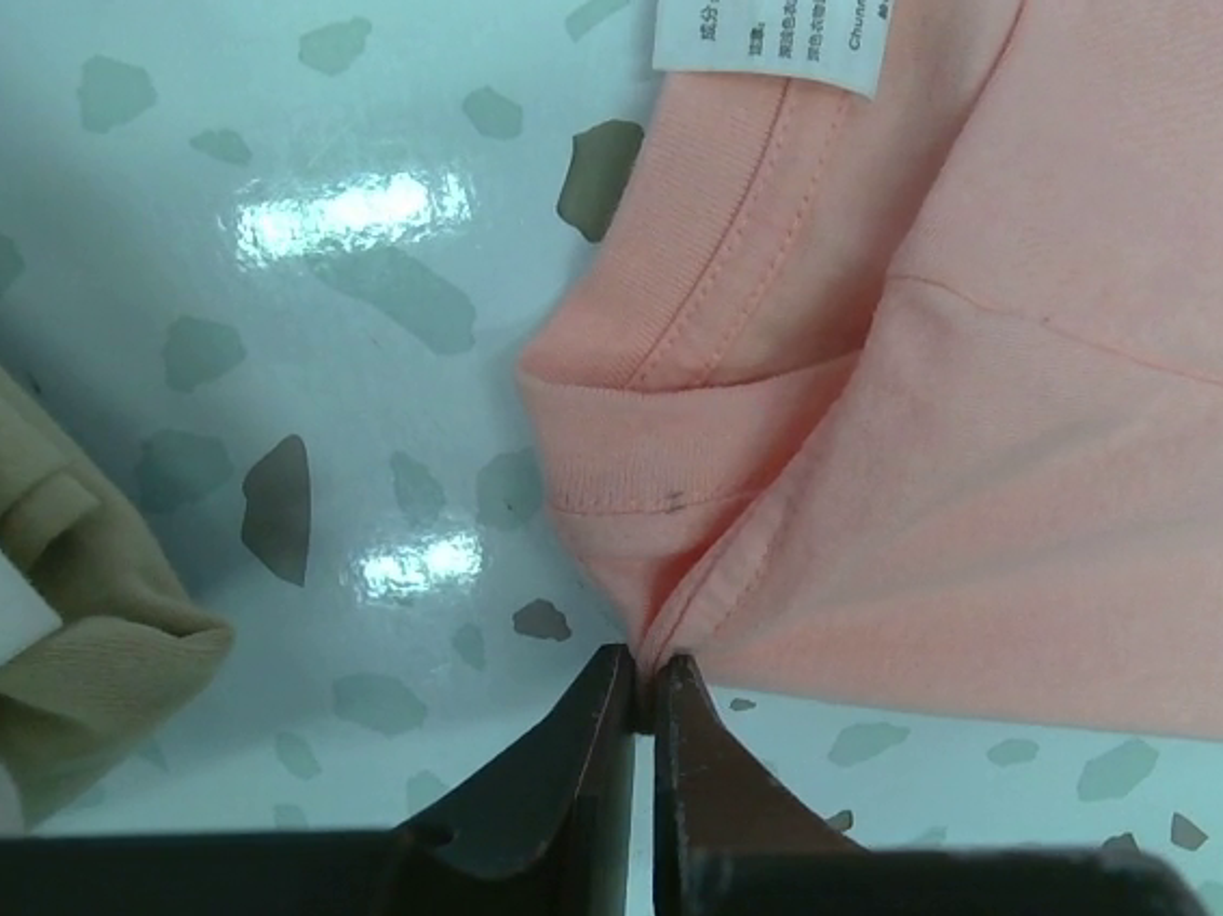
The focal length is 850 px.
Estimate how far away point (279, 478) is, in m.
0.14
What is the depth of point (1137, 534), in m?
0.17
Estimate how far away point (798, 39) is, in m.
0.13
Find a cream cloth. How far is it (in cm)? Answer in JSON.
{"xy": [74, 629], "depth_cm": 10.3}
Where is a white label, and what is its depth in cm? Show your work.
Location: (776, 37)
Endpoints: (653, 48), (884, 48)
Size in the image = 884 - 653 = 231 px
Actual size ≈ 3.6 cm
Depth = focal length × actual size / size in the image = 850 × 3.6 / 231 = 13.2 cm
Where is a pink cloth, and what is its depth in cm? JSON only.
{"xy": [1025, 433], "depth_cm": 15.4}
